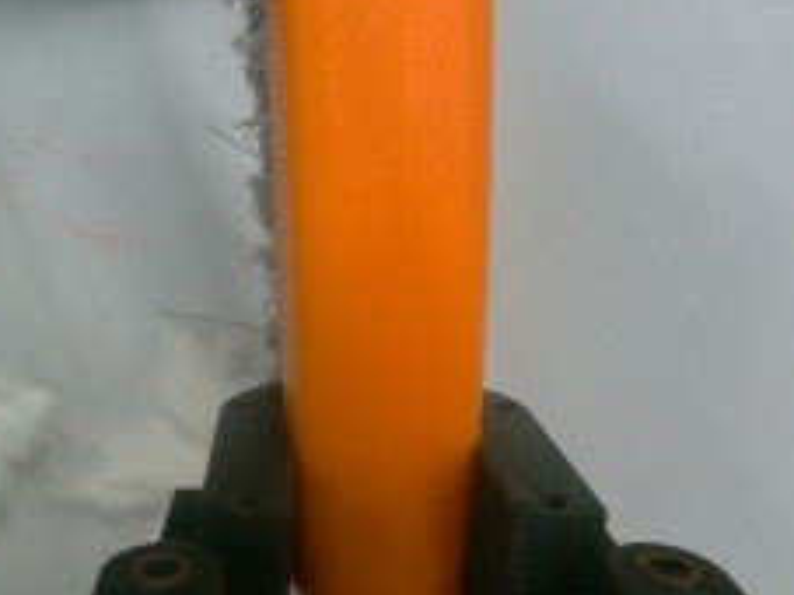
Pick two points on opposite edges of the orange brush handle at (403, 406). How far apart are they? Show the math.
Real span ≈ 2.2 cm
Opposite edges: (288, 406), (480, 406)
Apparent span = 480 − 288 = 192 px
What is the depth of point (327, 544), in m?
0.089
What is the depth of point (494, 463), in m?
0.084
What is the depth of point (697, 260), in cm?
21.6
